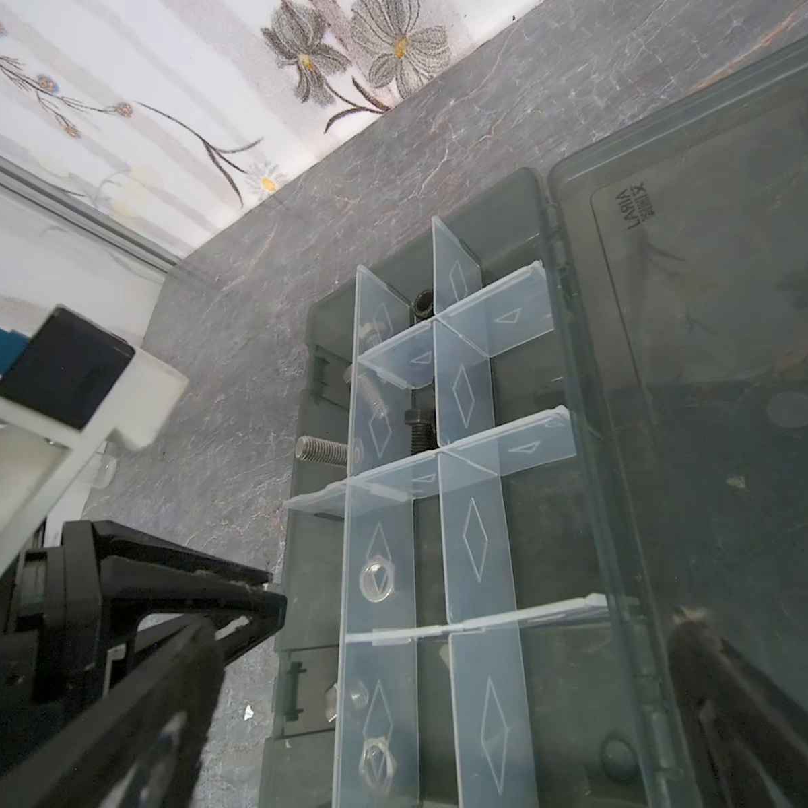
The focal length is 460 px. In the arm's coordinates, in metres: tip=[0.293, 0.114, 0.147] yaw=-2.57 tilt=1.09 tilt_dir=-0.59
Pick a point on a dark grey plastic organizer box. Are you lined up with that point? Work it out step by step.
Dark grey plastic organizer box: pixel (784, 391)
Spot straight below the gripper: (638, 653)
Offset right in the image ≈ 0.077 m
Offset up in the image ≈ 0.091 m
Image right, in the arm's axes = (cos(yaw), sin(yaw)) = (cos(-2.57), sin(-2.57)) = (-0.841, -0.541)
Image up, in the arm's axes = (-sin(yaw), cos(yaw)) = (0.541, -0.841)
Move = offset right × image right + offset up × image up = 0.077 × (-0.841, -0.541) + 0.091 × (0.541, -0.841) = (-0.016, -0.118) m
Target = tip + move = (0.293, 0.114) + (-0.016, -0.118) = (0.277, -0.004) m
Distance to move = √((-0.016)² + (-0.118)²) = 0.119 m
Lined up (within 0.02 m)? 0.119 ≥ 0.02, so no
